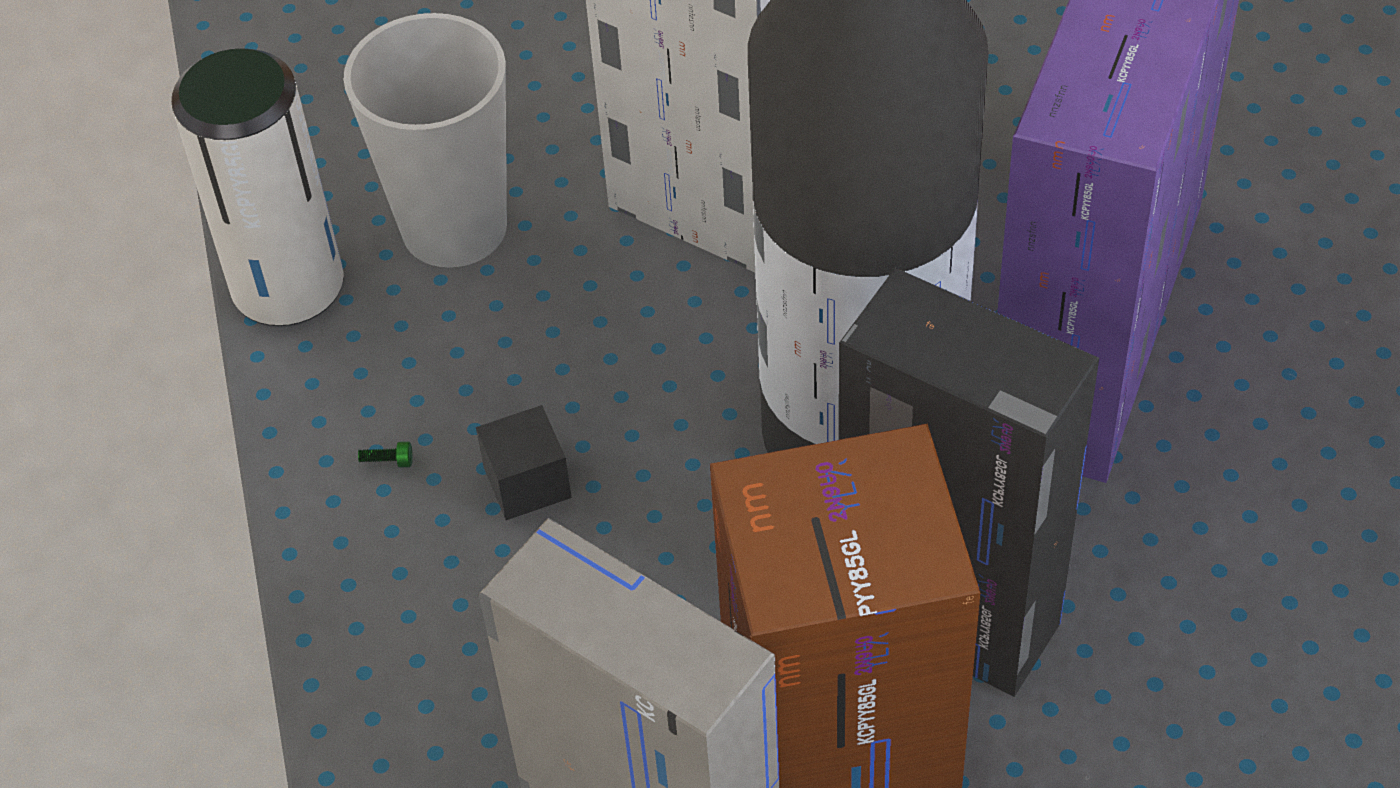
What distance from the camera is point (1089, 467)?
103.2 cm

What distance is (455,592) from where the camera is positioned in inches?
40.08

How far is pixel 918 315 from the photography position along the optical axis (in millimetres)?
865

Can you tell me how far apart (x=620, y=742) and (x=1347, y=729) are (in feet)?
1.061

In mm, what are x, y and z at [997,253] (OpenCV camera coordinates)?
(139, -65, 1118)

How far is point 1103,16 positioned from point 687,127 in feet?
0.702

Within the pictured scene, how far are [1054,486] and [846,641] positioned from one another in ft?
0.406

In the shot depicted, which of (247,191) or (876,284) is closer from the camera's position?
(876,284)

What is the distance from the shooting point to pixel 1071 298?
0.950 metres

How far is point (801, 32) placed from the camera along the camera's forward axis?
845 mm

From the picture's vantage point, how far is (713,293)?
1.110 metres

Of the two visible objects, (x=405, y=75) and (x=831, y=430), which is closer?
(x=831, y=430)

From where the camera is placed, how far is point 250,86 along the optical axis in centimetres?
101.6

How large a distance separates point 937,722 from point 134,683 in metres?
1.122

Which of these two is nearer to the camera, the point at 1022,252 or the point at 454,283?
the point at 1022,252

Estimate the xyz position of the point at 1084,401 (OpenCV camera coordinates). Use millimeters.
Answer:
(138, 3, 860)

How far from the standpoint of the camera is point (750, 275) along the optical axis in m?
1.116
